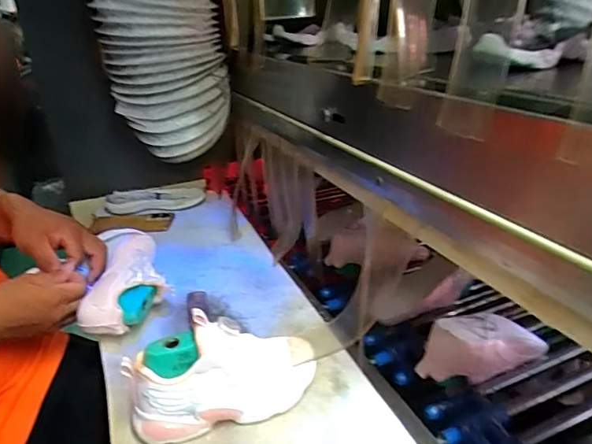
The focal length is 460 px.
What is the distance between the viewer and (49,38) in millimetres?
1002

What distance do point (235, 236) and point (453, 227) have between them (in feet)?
1.777

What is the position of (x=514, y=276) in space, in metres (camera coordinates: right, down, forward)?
(0.158, 0.040, 0.329)

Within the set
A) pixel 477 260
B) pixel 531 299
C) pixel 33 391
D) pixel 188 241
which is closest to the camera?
pixel 531 299

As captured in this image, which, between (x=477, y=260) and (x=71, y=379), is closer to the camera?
(x=477, y=260)

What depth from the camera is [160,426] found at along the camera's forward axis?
448 millimetres

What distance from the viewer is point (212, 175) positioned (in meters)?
1.289

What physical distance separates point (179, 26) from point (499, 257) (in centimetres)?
62.1

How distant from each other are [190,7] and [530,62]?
519 mm

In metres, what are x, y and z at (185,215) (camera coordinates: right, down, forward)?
(-0.235, -0.014, 0.978)

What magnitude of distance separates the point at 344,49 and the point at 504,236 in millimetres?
546

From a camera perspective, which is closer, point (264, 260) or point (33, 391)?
point (33, 391)

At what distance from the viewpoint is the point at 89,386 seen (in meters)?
0.678

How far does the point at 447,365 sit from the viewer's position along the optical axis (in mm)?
544

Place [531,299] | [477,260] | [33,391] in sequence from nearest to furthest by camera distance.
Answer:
[531,299] < [477,260] < [33,391]

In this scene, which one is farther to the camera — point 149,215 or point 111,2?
point 149,215

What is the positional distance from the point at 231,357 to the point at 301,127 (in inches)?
13.37

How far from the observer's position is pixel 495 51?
470mm

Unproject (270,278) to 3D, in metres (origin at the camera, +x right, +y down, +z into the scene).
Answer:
(-0.041, 0.090, 0.733)

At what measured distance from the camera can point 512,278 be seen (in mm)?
332

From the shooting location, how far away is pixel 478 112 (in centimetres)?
38.4

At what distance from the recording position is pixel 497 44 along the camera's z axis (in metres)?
0.465

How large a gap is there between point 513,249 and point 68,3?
3.082 ft
